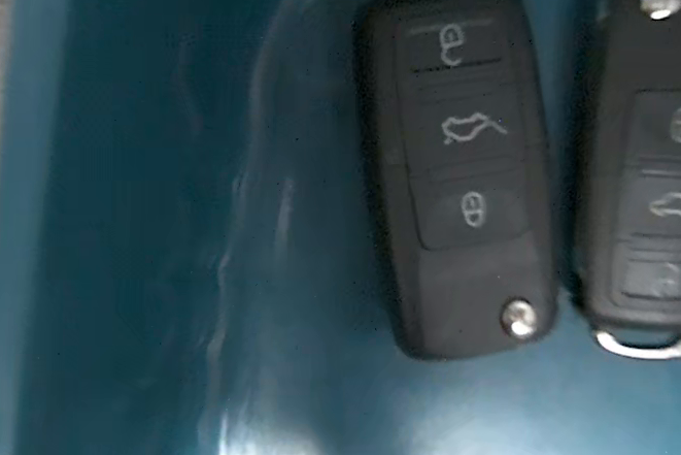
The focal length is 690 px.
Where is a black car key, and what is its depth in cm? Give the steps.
Pixel: (454, 135)
Opposite edges: (369, 164), (546, 147)
Span in the image = sqrt((546 - 369)^2 + (164 - 147)^2) = 178 px
Real span ≈ 3.0 cm
Depth = focal length * real span / span in the image = 690 * 3.0 / 178 = 11.6 cm
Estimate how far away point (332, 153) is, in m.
0.133
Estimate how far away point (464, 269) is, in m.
0.118
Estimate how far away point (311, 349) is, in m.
0.137
